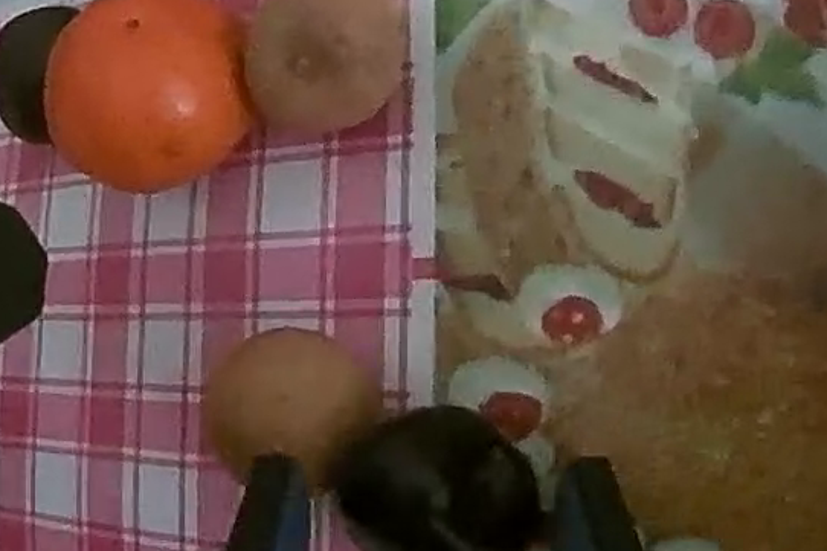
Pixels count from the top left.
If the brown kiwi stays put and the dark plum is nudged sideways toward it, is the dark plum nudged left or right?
left
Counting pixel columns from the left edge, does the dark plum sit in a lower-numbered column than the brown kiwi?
no
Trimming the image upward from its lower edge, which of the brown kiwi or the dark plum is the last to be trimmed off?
the brown kiwi
